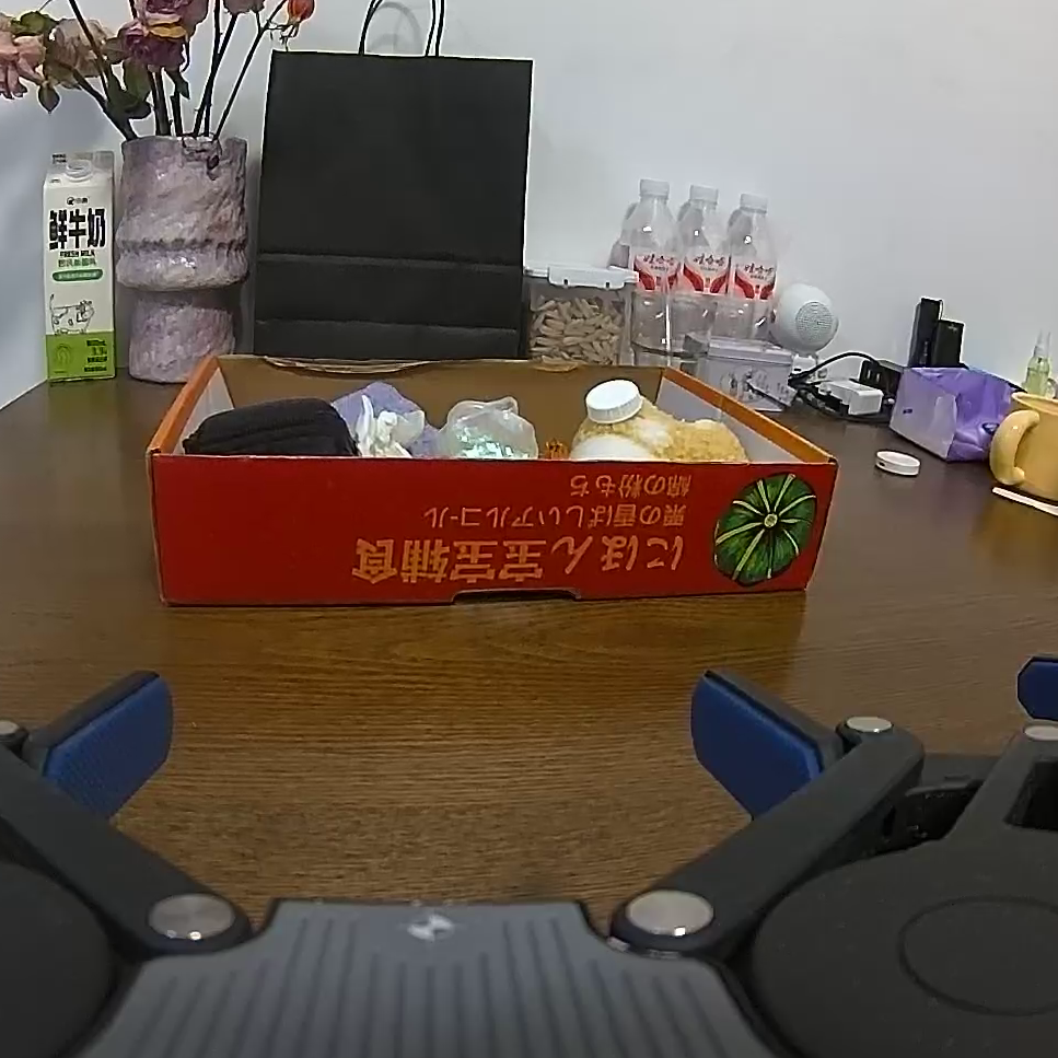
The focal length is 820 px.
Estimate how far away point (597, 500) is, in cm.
36.4
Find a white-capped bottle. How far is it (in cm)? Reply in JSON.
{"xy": [613, 407], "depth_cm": 42.7}
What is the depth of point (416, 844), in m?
0.23
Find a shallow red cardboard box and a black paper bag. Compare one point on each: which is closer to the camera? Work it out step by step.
Shallow red cardboard box: at (490, 527), depth ≈ 36.1 cm
Black paper bag: at (397, 205), depth ≈ 75.2 cm
Comparison: 36.1 < 75.2
Closer to the camera: shallow red cardboard box
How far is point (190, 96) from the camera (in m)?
0.73
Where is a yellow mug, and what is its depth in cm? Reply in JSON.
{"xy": [1048, 445], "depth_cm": 57.0}
